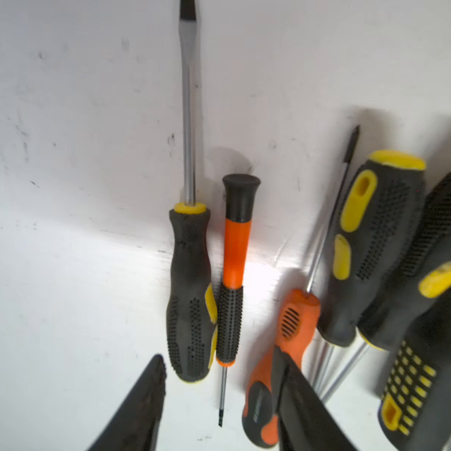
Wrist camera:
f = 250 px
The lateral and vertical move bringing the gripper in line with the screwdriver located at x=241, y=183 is 1 cm to the right and 6 cm up.
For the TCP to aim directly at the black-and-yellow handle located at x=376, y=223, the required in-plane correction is 6 cm to the right and 5 cm up.
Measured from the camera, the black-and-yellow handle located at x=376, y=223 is 9 cm away.
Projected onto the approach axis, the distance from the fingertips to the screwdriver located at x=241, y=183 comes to 3 cm.
